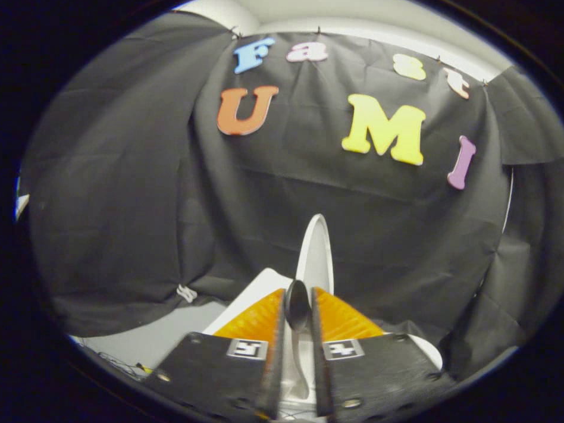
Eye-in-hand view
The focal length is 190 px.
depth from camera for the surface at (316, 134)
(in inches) approx. 32.6 inches
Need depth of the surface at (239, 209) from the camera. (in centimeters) approx. 101.8 centimeters
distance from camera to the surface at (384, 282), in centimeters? approx. 90.6 centimeters
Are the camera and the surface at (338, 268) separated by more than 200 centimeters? nope
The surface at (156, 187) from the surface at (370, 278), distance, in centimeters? approx. 127.3 centimeters
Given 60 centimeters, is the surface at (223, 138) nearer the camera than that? nope
